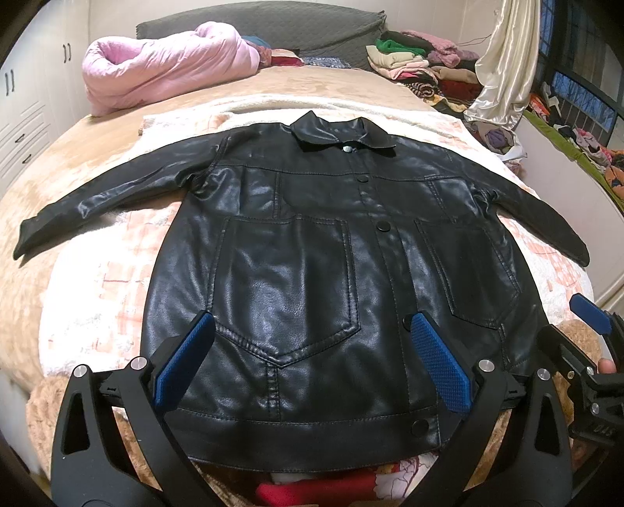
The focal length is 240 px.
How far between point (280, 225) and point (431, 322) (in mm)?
184

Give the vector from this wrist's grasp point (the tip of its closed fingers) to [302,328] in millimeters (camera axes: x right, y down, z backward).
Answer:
(-7, 27, -50)

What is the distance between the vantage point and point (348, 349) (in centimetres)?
17.5

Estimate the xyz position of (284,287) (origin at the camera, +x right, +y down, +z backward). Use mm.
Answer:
(-24, 32, -200)

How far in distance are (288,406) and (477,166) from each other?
52.6 centimetres

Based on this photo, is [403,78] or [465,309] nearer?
[465,309]

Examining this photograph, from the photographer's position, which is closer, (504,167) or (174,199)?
(174,199)

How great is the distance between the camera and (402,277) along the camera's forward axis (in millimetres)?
221

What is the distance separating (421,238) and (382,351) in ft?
0.468

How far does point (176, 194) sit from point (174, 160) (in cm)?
7.9

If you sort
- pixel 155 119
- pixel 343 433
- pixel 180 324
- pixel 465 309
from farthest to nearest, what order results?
pixel 155 119 > pixel 465 309 > pixel 180 324 > pixel 343 433

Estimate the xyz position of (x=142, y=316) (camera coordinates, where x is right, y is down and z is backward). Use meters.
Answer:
(-0.157, 0.062, -0.174)

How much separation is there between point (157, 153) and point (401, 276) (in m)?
0.419

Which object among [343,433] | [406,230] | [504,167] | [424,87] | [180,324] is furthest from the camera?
[424,87]

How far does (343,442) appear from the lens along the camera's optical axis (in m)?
0.128

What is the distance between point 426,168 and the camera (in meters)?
0.372

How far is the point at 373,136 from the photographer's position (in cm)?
41.0

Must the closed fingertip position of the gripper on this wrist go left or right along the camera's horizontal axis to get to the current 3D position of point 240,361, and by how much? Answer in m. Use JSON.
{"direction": "left", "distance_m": 0.053}

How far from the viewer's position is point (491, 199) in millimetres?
319

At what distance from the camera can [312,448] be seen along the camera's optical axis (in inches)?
4.88

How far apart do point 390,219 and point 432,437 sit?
0.771 feet

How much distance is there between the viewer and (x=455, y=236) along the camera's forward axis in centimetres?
26.7

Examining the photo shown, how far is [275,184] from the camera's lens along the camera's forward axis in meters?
0.307

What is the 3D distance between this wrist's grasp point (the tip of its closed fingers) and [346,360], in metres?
0.069

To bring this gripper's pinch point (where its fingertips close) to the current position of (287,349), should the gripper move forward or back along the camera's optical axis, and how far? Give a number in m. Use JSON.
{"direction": "forward", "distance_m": 0.039}

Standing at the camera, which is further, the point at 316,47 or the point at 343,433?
the point at 316,47

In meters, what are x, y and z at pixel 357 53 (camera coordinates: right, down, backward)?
(0.387, -1.652, -1.488)
